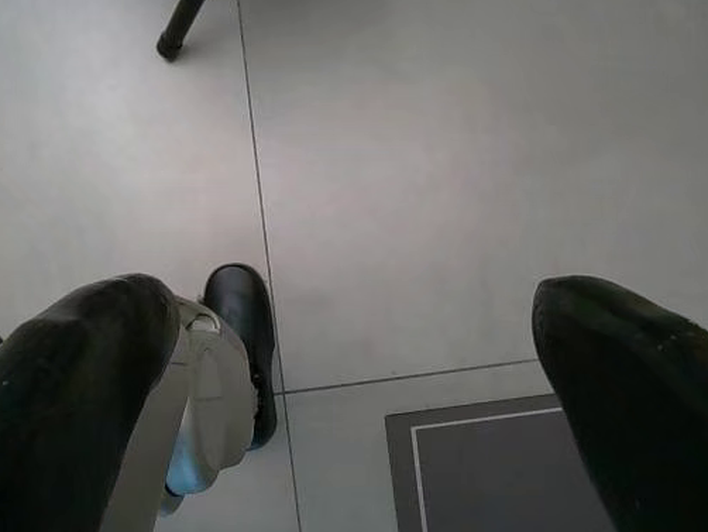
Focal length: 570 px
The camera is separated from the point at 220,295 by 23.8 inches.
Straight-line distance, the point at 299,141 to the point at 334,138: 1.5 inches.
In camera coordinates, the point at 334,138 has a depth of 24.3 inches.
